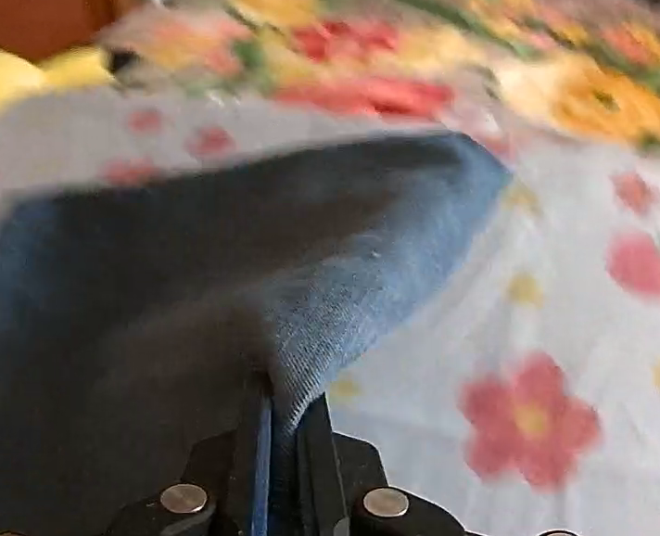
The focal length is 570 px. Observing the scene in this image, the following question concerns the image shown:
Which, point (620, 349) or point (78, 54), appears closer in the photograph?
point (620, 349)

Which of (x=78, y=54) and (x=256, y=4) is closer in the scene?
(x=78, y=54)

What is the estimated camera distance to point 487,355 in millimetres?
267

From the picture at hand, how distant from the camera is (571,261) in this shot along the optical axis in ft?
0.97

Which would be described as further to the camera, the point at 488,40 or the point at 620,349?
the point at 488,40

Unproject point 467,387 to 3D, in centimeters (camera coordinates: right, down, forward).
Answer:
(6.5, 5.6, 25.7)

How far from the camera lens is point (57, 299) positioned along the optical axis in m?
0.24

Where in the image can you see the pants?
[199,274]

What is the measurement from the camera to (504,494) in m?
0.22

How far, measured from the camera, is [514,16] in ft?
3.49

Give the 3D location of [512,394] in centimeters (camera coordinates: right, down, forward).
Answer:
(8.5, 5.9, 25.2)

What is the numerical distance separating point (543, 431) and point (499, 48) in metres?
0.92

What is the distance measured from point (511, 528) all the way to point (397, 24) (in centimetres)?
106.3

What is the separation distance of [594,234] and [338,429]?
185 millimetres

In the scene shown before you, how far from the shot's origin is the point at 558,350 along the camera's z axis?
0.26 m

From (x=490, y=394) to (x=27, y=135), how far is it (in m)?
0.42

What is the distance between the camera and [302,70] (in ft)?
3.23

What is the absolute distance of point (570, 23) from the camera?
104.2cm
